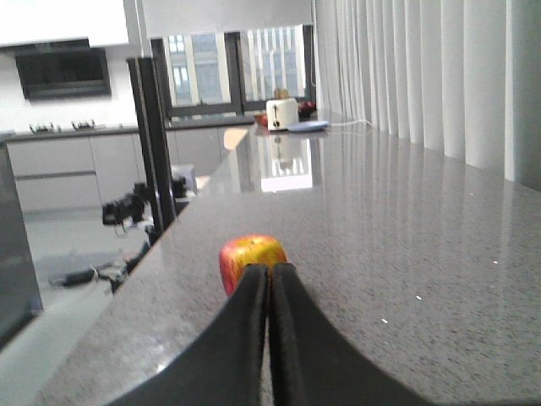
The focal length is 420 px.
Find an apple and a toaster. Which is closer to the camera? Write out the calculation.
Apple: pixel (251, 252), depth ~ 39.6 cm
Toaster: pixel (282, 112), depth ~ 223.6 cm
Depths: 39.6 < 223.6
Closer to the camera: apple
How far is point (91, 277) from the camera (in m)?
2.721
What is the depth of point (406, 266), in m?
0.487
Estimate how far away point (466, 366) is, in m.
0.309
